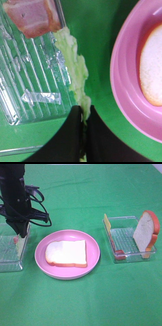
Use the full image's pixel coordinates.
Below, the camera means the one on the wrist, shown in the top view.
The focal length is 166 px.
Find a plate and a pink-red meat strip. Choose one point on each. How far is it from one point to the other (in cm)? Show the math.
Plate: pixel (123, 77), depth ≈ 19.3 cm
Pink-red meat strip: pixel (33, 17), depth ≈ 18.3 cm
Gap in the image plane ≈ 12.0 cm
Depth gap = 19.3 - 18.3 = 1.0 cm
Total distance = sqrt(gap in the image plane^2 + depth gap^2) = sqrt(12.0^2 + 1.0^2) = 12.0 cm
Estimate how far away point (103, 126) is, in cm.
8.7
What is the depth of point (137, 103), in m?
0.207
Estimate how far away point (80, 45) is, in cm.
19.5
